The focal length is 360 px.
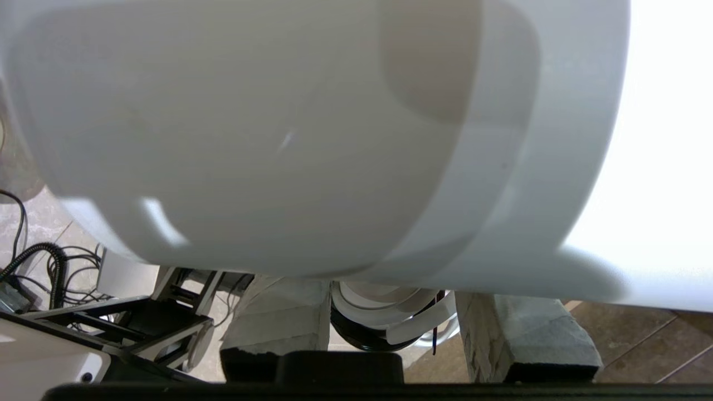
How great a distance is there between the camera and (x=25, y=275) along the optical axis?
108.5 centimetres

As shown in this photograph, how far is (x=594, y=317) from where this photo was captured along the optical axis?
822mm

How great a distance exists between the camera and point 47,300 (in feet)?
3.60

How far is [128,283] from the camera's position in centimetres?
85.8

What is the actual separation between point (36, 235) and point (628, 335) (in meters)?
1.56

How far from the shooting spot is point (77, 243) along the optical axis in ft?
3.49

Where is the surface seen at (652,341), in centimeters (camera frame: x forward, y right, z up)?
(73.7, 60.6, -28.9)

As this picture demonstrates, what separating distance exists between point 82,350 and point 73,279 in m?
0.92

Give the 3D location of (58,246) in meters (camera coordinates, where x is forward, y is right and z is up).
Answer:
(1.067, -0.879, -0.135)

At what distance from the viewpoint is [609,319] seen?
795 millimetres

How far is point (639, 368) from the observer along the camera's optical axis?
2.405 ft

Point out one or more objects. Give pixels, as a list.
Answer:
- hair dryer (312, 138)

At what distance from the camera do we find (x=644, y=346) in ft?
2.43
